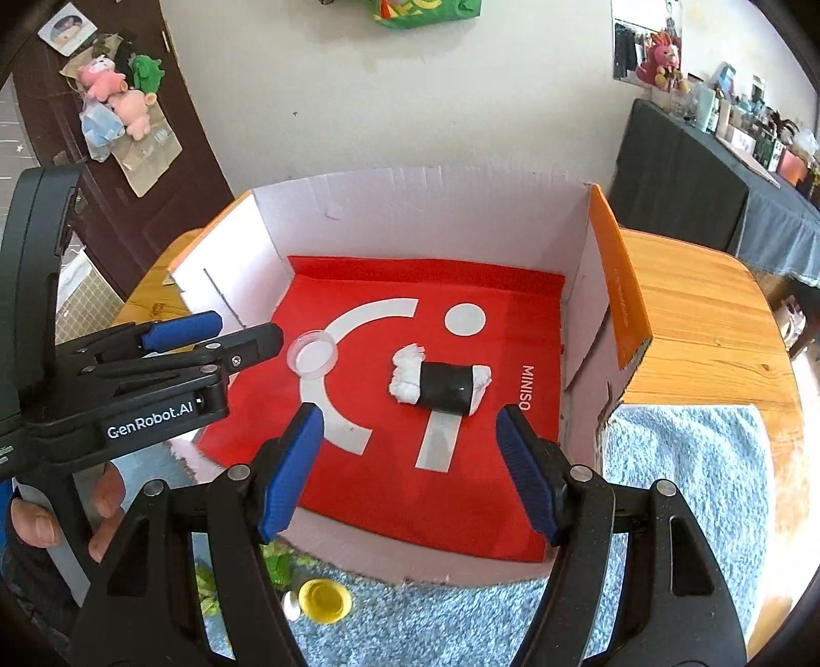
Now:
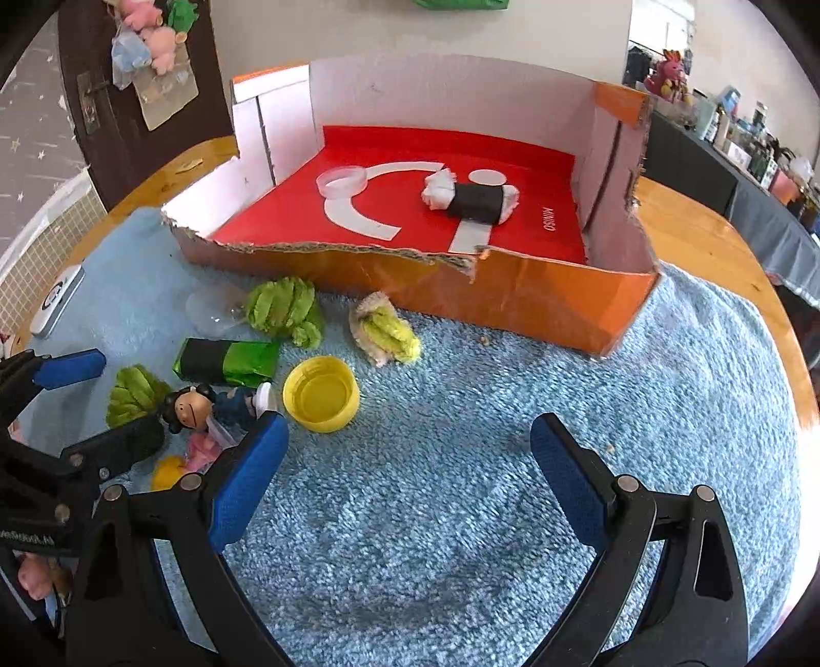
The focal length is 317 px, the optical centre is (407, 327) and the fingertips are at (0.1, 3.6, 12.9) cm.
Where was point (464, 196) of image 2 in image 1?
[431, 388]
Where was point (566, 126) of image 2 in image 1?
[554, 241]
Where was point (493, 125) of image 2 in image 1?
[470, 247]
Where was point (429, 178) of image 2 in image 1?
[396, 360]
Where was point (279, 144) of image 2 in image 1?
[244, 301]
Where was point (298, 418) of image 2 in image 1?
[309, 614]
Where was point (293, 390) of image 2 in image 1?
[305, 595]
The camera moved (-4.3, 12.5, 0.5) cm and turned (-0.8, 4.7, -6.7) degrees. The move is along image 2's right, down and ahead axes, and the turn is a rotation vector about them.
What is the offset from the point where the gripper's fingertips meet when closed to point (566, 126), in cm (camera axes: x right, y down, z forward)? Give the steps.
In image 1: (554, 241)
Lens distortion: too large to triangulate
Depth by eye: about 21.1 cm
Right of the camera: about 14.0 cm
Down from the camera: about -17.7 cm
From the fingertips = (right, down, depth) - fingertips = (14.0, -17.7, 21.1) - (0.1, 3.6, 12.9) = (13.9, -21.3, 8.2) cm
Between the fingers? no
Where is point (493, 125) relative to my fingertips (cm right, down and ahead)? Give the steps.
In image 1: (470, 247)
Lens distortion: too large to triangulate
Depth by eye: about 23.9 cm
Right of the camera: about 7.8 cm
Down from the camera: about -18.4 cm
From the fingertips = (right, down, depth) - fingertips = (7.8, -18.4, 23.9) - (0.1, 3.6, 12.9) = (7.7, -22.0, 11.0) cm
Between the fingers? no
